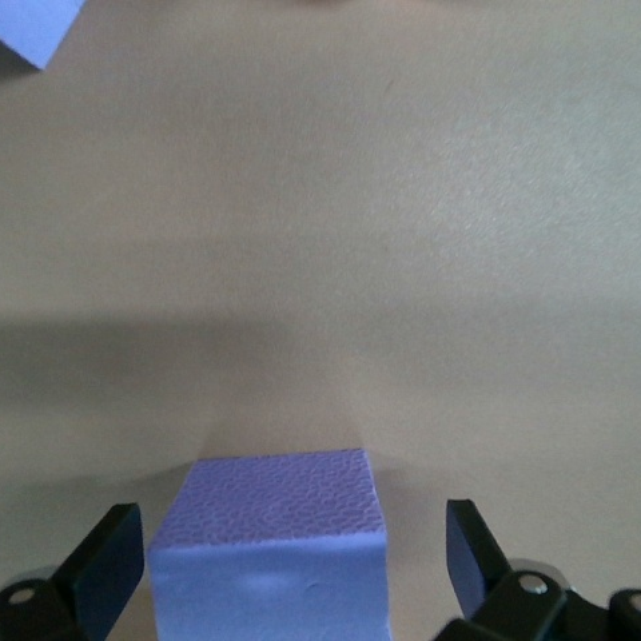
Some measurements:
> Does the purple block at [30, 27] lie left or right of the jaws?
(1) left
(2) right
(1) left
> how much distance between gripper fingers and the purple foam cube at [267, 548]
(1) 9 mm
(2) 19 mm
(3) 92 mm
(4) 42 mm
(4) 42 mm
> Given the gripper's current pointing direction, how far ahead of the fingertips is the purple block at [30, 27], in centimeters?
0.6 cm
